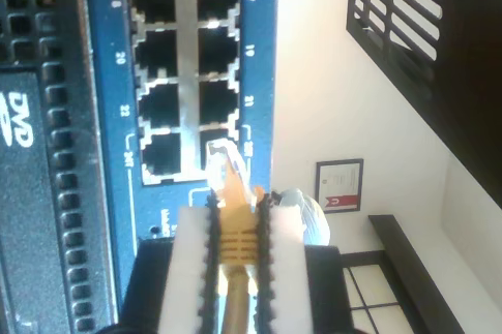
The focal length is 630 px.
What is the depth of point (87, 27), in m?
0.141
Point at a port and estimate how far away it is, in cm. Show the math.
Pixel: (218, 49)
Endpoints: (218, 28), (218, 71)
Size in pixels = 71 − 28 = 43 px
Physical size ≈ 1.1 cm
Distance = focal length × physical size / size in pixels = 630 × 1.1 / 43 = 16.1 cm
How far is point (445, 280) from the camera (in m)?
4.616
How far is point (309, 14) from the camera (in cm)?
391.0
